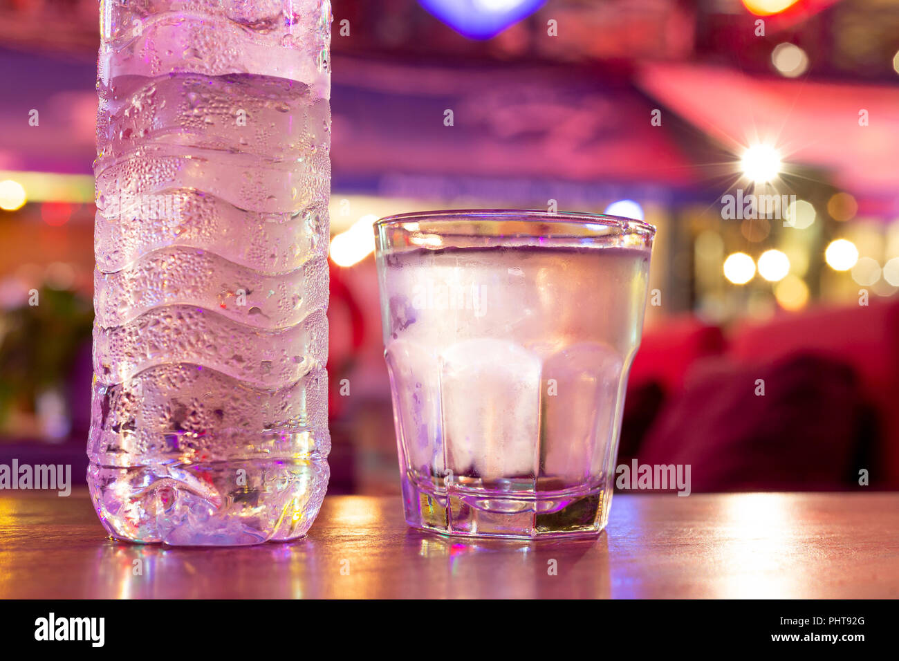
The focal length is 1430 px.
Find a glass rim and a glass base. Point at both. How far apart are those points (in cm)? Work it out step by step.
Glass rim: pixel (520, 217), depth ≈ 40.1 cm
Glass base: pixel (505, 511), depth ≈ 40.6 cm
Offset across the image ≈ 8.4 cm
Depth offset = 40.6 − 40.1 = 0.5 cm
Total distance = √(offset across the image² + depth offset²) = √(8.4² + 0.5²) = 8.4 cm
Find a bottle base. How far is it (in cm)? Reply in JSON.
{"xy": [209, 501], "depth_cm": 39.7}
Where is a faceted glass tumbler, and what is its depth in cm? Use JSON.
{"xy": [510, 364], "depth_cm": 40.6}
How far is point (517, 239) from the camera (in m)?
0.403
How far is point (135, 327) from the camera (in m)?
0.399
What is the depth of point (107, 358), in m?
0.407
